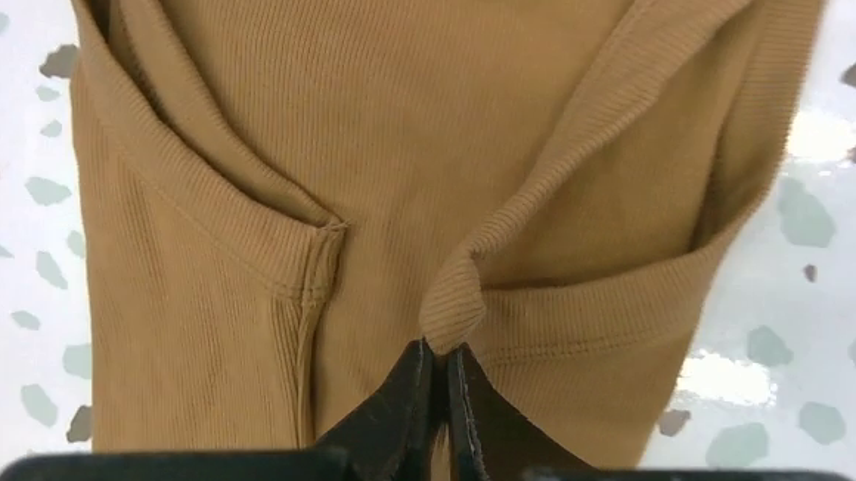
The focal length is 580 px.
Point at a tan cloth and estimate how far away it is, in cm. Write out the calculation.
Location: (363, 137)
Edge pixels: (81, 194), (762, 194)
Size in the image = 762 - 81 = 681 px
Physical size ≈ 21.1 cm
Distance from the camera = focal length * physical size / size in the image = 580 * 21.1 / 681 = 18.0 cm
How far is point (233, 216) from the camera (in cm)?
17.8
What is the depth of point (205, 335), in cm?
19.7
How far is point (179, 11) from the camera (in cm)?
17.1
